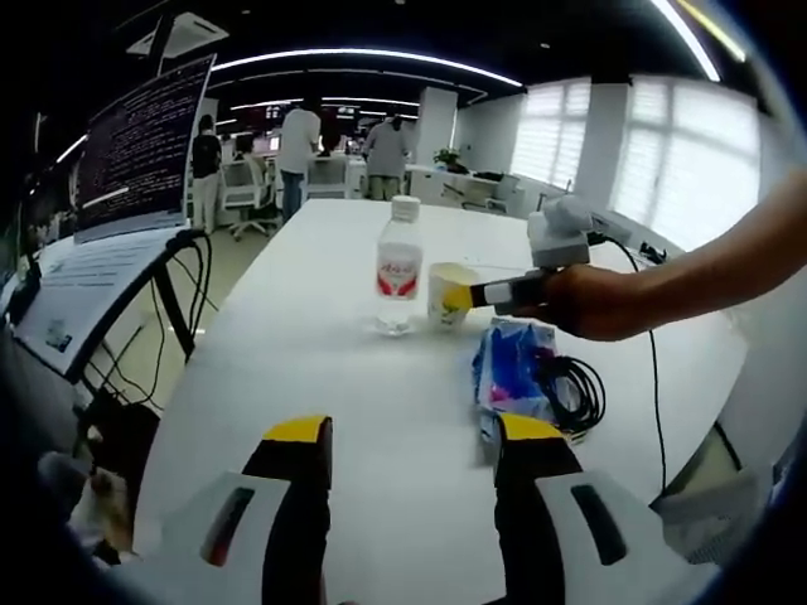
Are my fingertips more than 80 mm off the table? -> yes
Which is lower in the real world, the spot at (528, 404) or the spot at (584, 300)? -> the spot at (528, 404)
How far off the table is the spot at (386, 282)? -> ~83 mm
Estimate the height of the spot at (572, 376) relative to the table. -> ~16 mm
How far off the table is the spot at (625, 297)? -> ~160 mm
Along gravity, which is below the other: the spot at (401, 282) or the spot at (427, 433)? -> the spot at (427, 433)
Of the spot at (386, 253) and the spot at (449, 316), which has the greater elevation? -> the spot at (386, 253)
